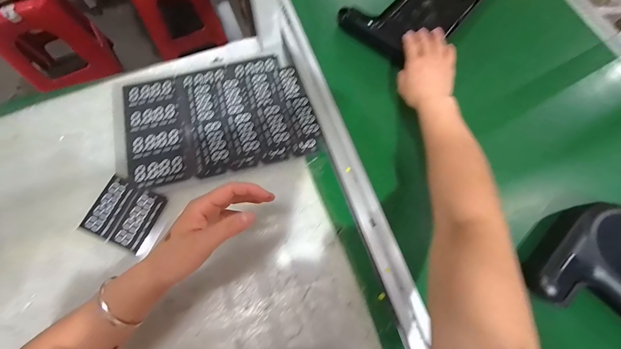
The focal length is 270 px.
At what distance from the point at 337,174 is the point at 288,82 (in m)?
0.199

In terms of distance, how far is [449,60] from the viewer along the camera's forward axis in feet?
1.445

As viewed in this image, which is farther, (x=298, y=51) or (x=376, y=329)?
(x=298, y=51)

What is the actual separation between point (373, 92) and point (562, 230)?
1.278 feet

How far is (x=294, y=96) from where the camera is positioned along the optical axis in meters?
0.487

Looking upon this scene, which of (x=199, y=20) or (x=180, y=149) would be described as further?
(x=199, y=20)

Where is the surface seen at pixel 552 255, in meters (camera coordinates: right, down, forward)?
(0.345, 0.115, 0.383)

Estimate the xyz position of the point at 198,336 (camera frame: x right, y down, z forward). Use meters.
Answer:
(-0.149, 0.215, 0.357)

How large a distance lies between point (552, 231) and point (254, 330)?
1.529 ft

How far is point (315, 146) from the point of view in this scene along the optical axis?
454 millimetres

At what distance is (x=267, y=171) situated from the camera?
43.8cm

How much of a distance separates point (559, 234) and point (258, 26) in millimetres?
592

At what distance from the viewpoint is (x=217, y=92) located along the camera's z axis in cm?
48.6

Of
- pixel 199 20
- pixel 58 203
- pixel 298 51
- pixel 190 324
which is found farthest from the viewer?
pixel 199 20

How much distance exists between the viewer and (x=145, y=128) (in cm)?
45.7

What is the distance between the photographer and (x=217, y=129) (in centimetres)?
45.8

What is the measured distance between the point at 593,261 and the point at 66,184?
2.541 feet

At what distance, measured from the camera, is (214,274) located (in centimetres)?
38.9

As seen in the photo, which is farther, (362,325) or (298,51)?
(298,51)

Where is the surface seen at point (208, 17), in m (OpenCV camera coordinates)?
(-0.543, -0.836, 1.427)

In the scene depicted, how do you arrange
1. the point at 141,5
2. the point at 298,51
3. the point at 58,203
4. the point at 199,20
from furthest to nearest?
the point at 199,20 → the point at 141,5 → the point at 298,51 → the point at 58,203

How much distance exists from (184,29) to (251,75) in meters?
1.115

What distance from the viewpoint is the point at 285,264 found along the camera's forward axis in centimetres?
39.3
